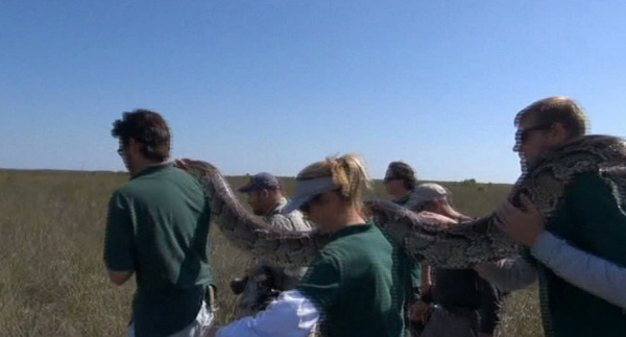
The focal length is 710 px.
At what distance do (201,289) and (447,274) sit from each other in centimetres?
237

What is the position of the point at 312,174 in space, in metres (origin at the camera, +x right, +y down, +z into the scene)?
(0.00, 0.03, 3.33)

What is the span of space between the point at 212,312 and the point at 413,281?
1478 mm

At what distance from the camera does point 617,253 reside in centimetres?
304

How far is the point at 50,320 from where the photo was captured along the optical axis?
322 inches

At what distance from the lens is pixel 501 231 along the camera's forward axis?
389cm

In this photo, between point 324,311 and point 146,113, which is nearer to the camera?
point 324,311

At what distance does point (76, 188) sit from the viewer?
3312 cm

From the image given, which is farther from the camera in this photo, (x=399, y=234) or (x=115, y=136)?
(x=115, y=136)

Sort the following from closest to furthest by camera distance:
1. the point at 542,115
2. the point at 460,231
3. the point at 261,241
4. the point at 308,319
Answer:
the point at 308,319 → the point at 542,115 → the point at 460,231 → the point at 261,241

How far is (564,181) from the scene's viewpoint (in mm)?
3396

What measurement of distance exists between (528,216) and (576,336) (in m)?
0.58

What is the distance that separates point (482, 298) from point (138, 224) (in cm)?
315

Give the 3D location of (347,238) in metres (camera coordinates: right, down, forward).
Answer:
(0.16, 0.31, 3.19)

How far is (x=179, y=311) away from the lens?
183 inches

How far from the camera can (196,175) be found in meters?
5.40

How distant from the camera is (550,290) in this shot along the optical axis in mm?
3348

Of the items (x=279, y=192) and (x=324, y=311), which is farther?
(x=279, y=192)

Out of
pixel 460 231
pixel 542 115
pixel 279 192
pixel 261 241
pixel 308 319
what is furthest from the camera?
pixel 279 192

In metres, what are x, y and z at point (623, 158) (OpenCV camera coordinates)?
(1.47, -0.05, 3.37)

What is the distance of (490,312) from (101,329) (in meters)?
4.13

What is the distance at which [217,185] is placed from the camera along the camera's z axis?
5.51m

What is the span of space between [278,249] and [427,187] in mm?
1647
